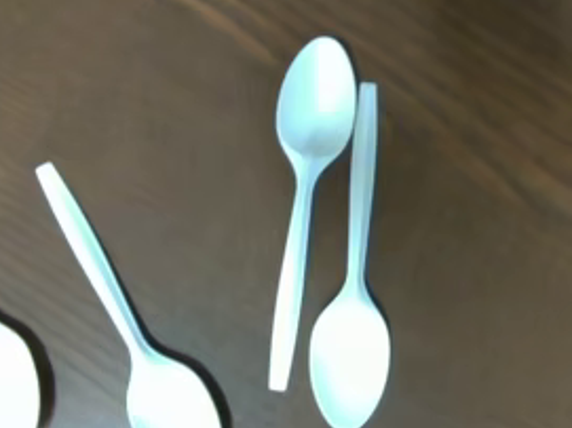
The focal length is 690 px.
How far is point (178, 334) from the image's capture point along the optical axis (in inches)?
12.75

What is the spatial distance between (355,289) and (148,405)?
11.0 centimetres

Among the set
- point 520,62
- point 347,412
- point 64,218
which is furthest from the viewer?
point 520,62

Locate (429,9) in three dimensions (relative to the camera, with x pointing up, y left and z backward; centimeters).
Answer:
(10.4, -7.3, -35.4)

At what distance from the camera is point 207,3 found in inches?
13.76

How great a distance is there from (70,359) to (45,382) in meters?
0.016

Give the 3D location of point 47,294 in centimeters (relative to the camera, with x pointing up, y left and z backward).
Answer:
(-3.8, 11.2, -32.4)

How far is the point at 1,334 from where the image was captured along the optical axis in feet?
1.028

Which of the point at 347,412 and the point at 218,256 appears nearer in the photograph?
the point at 347,412

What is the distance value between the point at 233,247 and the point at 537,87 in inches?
6.87

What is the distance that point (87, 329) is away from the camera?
0.322 m

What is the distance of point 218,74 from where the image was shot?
344 mm

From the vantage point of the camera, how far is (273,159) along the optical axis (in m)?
0.338

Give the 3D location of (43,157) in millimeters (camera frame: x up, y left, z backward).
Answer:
(27, 116, -334)

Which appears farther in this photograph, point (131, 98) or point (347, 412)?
point (131, 98)

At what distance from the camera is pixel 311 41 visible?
34.9 centimetres

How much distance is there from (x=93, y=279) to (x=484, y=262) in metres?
0.188

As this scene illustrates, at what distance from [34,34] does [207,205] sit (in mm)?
119

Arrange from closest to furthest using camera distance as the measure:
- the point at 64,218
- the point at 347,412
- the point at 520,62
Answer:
the point at 347,412, the point at 64,218, the point at 520,62

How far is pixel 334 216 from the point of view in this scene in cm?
33.5

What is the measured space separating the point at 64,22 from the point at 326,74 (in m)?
0.131

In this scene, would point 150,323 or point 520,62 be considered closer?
point 150,323

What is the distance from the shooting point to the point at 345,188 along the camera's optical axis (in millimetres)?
337
